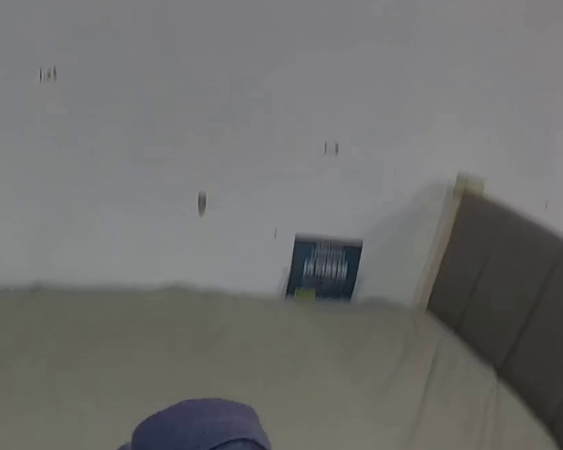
The actual distance between the spot at pixel 26,427 and the spot at pixel 354,293 is close to 816mm.
The z-distance from the camera to the spot at pixel 535,247 is 627mm.
Along the camera's viewing axis, the spot at pixel 26,427 is 347mm out.
